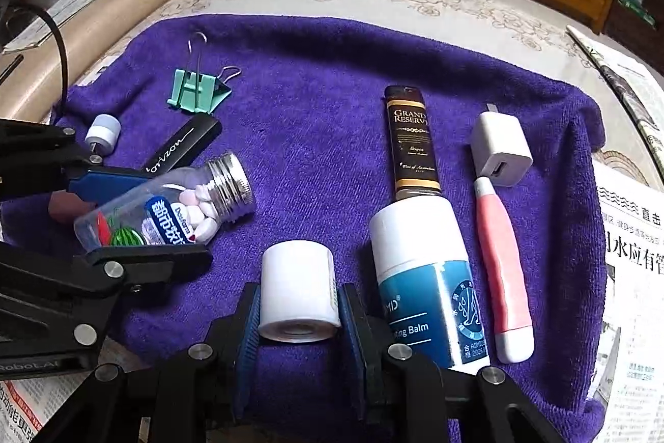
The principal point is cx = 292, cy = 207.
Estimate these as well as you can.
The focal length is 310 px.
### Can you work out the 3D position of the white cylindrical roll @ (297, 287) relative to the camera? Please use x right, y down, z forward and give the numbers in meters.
[-0.001, 0.025, 0.104]

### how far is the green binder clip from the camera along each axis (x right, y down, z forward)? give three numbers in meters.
[-0.067, -0.079, 0.185]

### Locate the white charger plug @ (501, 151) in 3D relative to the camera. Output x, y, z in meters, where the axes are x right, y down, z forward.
[0.094, -0.029, 0.122]

